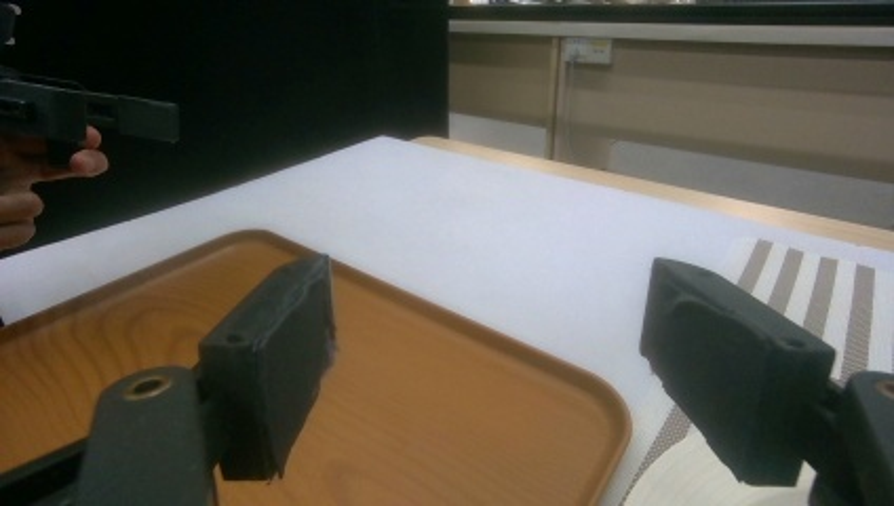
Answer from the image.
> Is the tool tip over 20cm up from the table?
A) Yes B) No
B
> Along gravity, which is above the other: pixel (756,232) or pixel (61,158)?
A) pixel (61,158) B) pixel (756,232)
A
